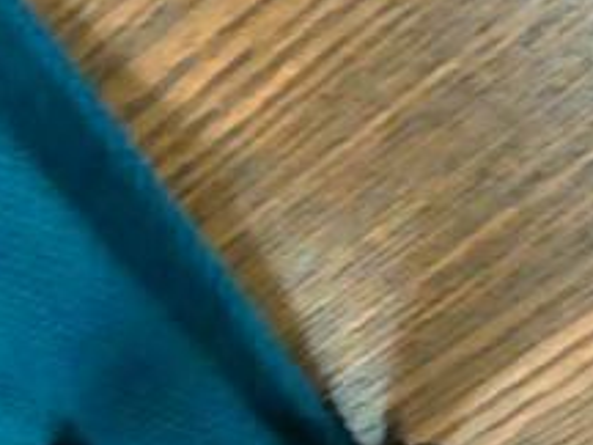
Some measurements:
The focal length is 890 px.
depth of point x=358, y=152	8.5 centimetres.
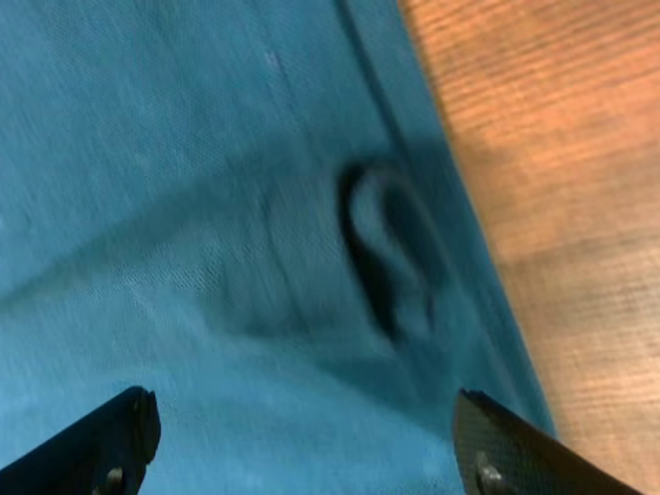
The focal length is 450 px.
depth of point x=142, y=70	11.8 centimetres.
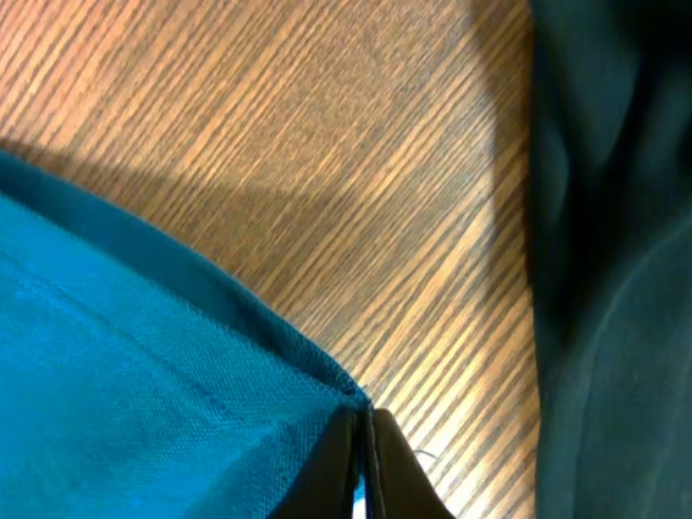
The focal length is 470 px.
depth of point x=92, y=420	15.5 centimetres.
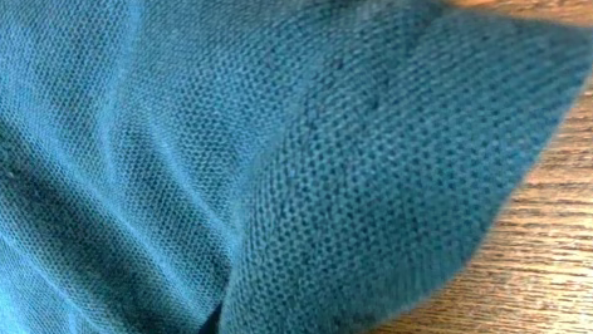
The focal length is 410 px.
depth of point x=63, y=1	8.8 centimetres.
